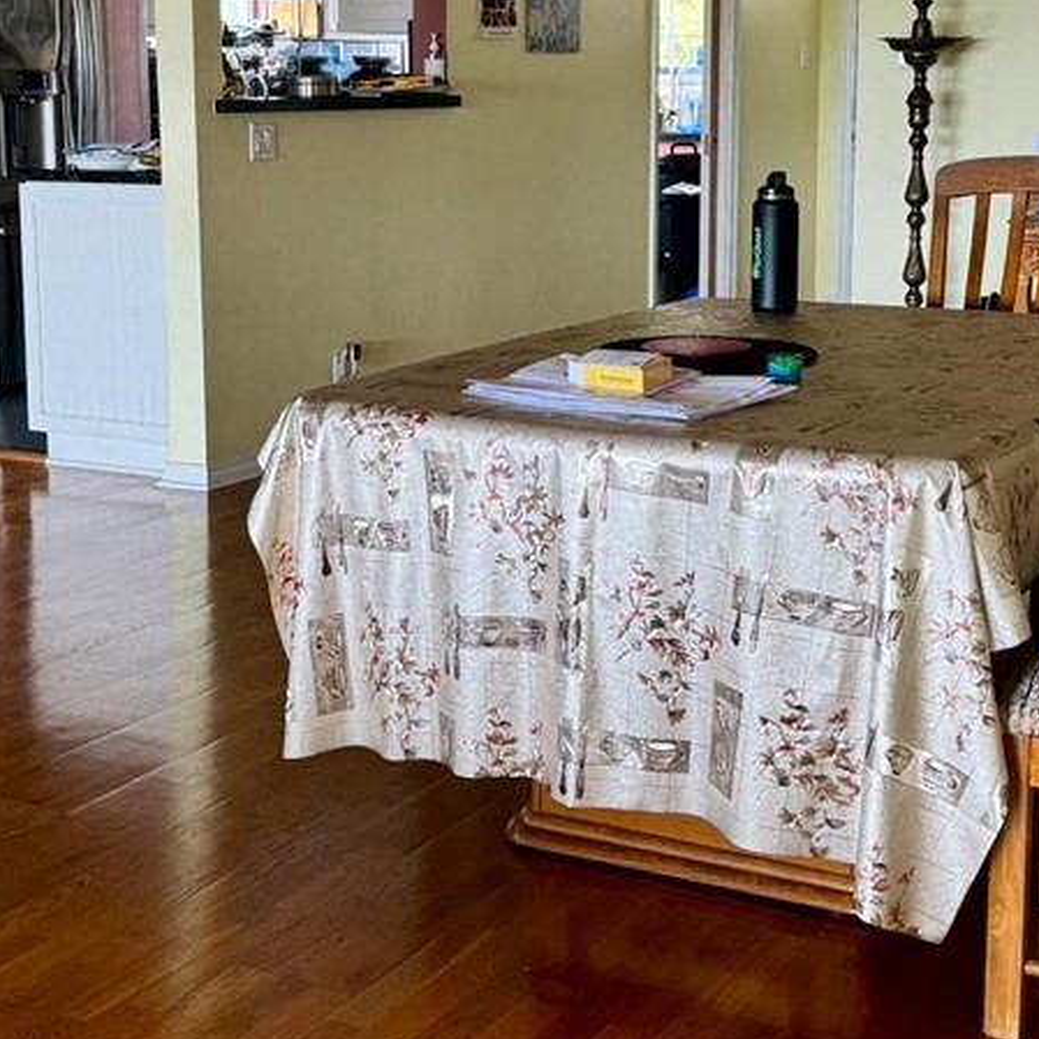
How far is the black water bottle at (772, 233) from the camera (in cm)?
315.2
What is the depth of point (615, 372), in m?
2.44
